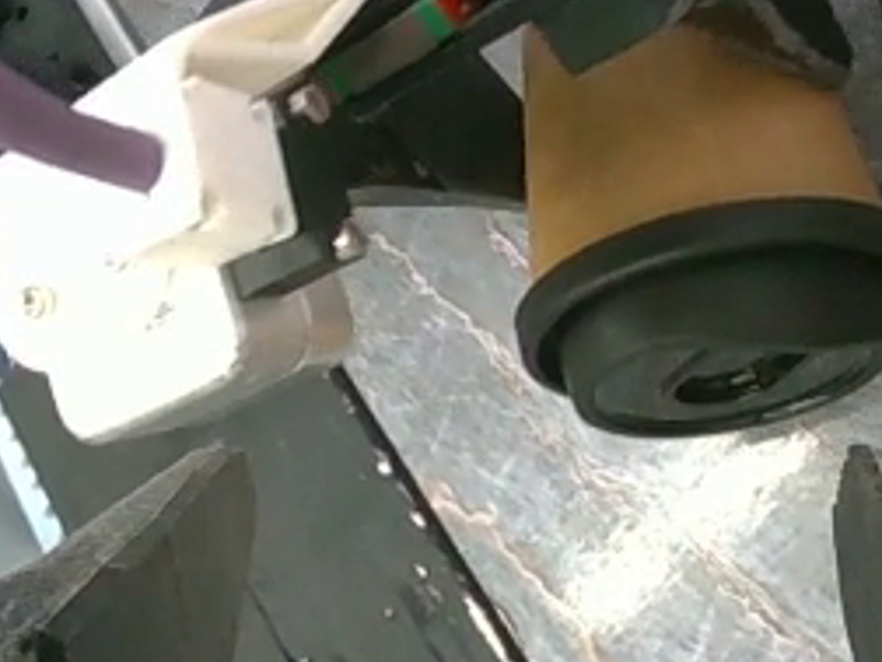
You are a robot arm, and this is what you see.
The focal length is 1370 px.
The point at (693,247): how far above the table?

92 millimeters

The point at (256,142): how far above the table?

185 millimeters

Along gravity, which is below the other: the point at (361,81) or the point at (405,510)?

The point at (405,510)

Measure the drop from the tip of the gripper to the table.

193 millimeters

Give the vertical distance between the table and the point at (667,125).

81 millimeters

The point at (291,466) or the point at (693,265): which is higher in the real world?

The point at (693,265)

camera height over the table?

323 millimeters

